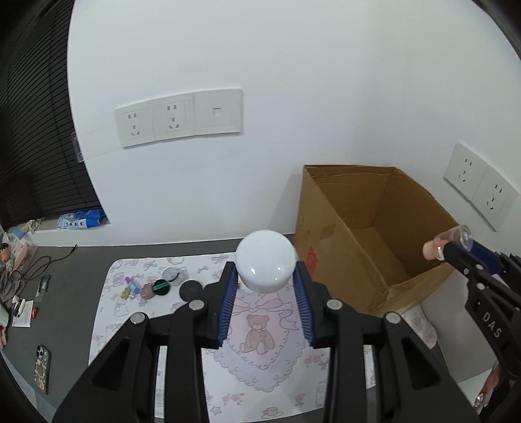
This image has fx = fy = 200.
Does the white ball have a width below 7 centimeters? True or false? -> True.
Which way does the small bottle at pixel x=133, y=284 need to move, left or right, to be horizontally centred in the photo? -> Right.
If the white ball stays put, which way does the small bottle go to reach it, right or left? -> Right.
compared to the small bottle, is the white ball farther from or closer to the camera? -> Closer.
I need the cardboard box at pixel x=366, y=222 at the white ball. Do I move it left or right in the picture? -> Left.
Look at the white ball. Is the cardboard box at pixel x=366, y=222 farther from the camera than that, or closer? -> Farther.
